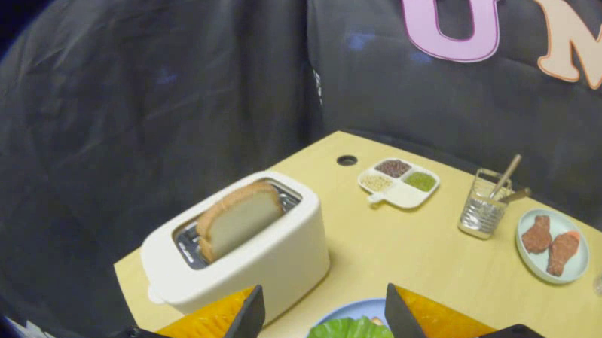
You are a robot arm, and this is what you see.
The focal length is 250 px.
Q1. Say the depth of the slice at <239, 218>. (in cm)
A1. ~21.3 cm.

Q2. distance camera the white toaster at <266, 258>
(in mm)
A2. ~223 mm.

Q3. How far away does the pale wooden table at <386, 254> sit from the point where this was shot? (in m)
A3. ~0.375 m.

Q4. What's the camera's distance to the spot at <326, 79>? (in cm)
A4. ~82.5 cm.

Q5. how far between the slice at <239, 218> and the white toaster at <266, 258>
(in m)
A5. ~0.054 m.

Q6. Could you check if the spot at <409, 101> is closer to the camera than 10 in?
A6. No.

